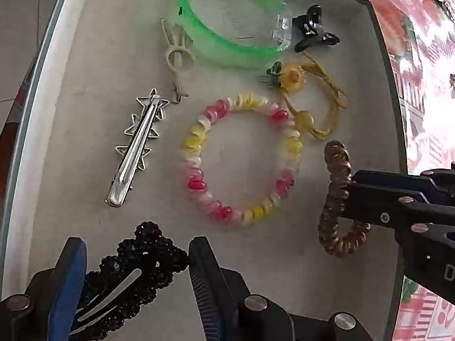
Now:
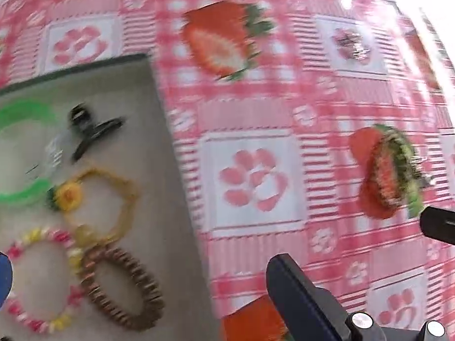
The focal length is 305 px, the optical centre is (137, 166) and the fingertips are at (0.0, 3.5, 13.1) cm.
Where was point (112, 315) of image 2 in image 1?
[326, 222]
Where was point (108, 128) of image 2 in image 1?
[329, 40]
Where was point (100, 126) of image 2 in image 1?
[327, 34]
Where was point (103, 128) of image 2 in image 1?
[327, 36]
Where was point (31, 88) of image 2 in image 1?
out of view
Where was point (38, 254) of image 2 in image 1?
[243, 124]
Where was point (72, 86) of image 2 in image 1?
out of view
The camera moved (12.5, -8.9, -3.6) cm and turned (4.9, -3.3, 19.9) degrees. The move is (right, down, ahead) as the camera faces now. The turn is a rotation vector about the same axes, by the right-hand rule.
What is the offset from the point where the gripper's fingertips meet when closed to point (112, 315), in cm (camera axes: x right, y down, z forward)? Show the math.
Match in image 1: (326, 222)
Lens distortion: too large to triangulate
Estimated depth ≈ 17.1 cm
Right of the camera ≈ -1.5 cm
Down from the camera ≈ 9.2 cm
Offset = (right, down, depth) - fingertips = (-1.5, 9.2, 17.1) - (0.0, 3.5, 13.1) = (-1.5, 5.7, 4.0) cm
Would closing now pinch that exact spot? no
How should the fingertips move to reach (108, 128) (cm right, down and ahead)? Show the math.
Match in image 1: (329, 40)
Lens distortion: too large to triangulate
Estimated depth ≈ 20.3 cm
Right of the camera = (x - centre x) · depth / focal length = (108 - 137) · 20.3 / 305 = -1.9 cm
Down from the camera = (y - centre y) · depth / focal length = (128 - 166) · 20.3 / 305 = -2.5 cm
Offset = (right, down, depth) - fingertips = (-1.9, -2.5, 20.3) - (0.0, 3.5, 13.1) = (-1.9, -6.0, 7.2) cm
Would closing now pinch that exact spot? no
